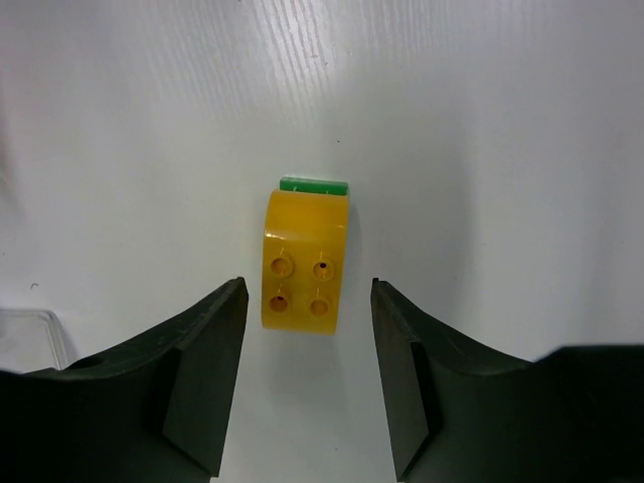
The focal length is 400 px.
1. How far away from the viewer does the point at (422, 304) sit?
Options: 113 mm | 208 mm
208 mm
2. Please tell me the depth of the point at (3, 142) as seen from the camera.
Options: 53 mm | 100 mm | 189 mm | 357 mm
189 mm
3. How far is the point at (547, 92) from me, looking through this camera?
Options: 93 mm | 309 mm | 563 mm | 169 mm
169 mm
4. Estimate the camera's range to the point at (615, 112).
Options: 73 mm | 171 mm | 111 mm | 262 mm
171 mm
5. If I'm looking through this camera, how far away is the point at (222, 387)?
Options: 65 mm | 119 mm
119 mm
